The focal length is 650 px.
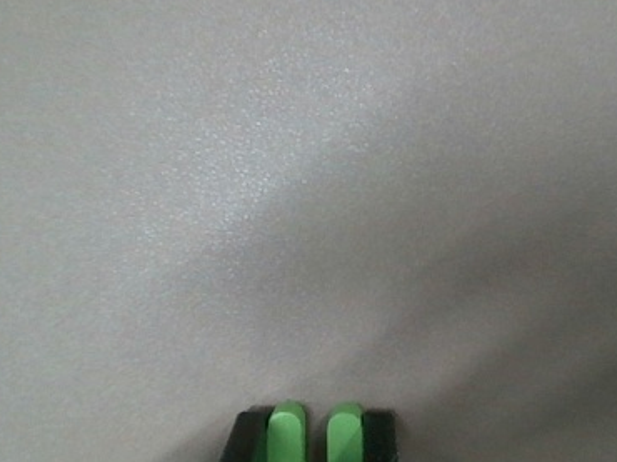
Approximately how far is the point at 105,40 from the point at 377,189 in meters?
0.077

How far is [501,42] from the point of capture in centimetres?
14.9

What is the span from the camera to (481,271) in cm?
15.3

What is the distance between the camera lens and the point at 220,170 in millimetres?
160

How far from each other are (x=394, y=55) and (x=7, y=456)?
0.460 feet

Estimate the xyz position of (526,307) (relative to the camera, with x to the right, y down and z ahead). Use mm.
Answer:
(52, 18, 152)

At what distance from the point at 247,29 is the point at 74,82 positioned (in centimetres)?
4.6

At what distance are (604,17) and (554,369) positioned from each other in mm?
85

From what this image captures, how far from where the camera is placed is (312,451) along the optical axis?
0.161 meters

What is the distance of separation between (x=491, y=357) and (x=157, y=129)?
99 millimetres

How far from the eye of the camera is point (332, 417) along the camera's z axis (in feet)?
0.502

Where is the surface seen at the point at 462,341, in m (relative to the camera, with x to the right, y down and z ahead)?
(0.037, 0.026, 0.155)

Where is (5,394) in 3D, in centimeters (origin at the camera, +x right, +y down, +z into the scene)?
(-7.7, 4.1, 17.1)

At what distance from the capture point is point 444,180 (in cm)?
15.3

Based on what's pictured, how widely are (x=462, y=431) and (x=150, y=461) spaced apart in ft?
0.256

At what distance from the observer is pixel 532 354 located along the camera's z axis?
0.153 meters

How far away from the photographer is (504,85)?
150 mm

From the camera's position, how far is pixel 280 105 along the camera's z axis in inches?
6.18
